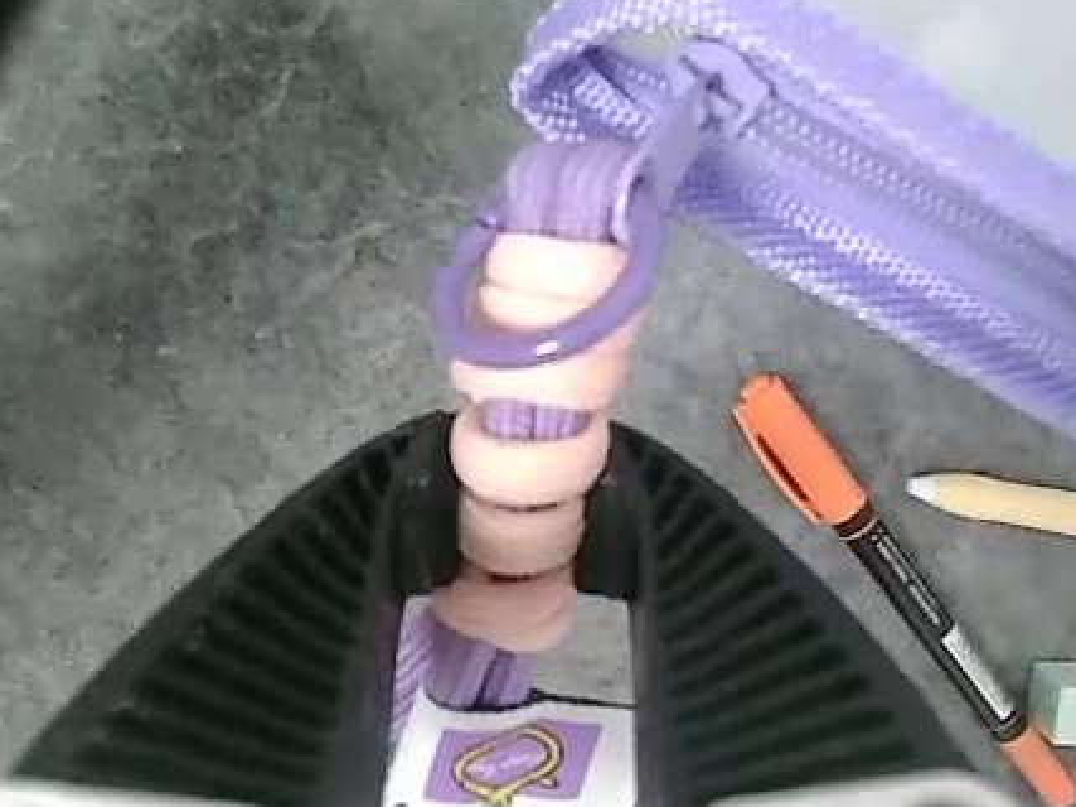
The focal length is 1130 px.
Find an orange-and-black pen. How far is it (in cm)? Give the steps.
Position in the image: (787, 442)
Opposite edges: (744, 387), (1067, 806)
Span in pixels = sqrt((1067 - 744)^2 + (806 - 387)^2) = 529 px
True span: about 13.9 cm
Depth = focal length * true span / span in pixels = 1130 * 13.9 / 529 = 29.7 cm
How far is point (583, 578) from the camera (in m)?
0.125
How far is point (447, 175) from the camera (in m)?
0.275
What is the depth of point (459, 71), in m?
0.274
